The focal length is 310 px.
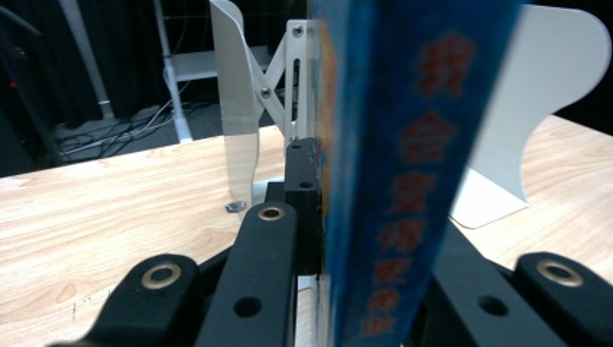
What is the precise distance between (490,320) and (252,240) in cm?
4.6

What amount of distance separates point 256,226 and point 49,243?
27.6 cm

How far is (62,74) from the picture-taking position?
172.2 cm

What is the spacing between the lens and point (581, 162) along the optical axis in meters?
0.393

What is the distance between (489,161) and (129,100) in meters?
2.113

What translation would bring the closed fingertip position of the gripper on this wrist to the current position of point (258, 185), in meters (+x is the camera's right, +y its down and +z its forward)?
(-0.055, 0.017, 0.220)

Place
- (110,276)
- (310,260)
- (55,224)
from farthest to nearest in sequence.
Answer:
(55,224) > (110,276) > (310,260)

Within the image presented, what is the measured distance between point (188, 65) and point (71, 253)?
5.910 ft

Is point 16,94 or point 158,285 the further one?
point 16,94

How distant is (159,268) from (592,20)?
0.332m

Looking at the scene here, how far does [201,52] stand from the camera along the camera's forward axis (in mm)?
1895

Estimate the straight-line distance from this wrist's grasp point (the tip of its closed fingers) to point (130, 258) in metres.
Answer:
0.213

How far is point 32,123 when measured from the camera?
1257mm

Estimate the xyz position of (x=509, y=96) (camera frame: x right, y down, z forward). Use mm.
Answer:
(200, -77, 308)

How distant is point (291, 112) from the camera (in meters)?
0.304

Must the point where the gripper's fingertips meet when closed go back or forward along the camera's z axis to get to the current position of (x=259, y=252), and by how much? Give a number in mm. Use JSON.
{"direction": "back", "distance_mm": 44}

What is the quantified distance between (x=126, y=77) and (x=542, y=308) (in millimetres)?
2227

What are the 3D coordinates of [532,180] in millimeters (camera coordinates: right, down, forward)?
(259, 7, 357)

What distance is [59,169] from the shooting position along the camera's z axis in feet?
1.131

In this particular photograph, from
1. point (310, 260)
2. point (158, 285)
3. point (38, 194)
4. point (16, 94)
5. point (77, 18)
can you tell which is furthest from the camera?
point (77, 18)

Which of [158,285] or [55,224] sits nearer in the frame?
[158,285]

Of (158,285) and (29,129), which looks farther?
(29,129)

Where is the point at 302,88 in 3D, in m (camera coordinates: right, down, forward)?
(-0.004, -0.080, 0.296)

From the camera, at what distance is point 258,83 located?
278 mm

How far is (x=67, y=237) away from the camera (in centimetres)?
26.3

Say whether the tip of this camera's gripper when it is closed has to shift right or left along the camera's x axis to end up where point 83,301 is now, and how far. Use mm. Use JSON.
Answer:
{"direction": "left", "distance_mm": 160}

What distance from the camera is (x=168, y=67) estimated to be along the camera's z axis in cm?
174.3
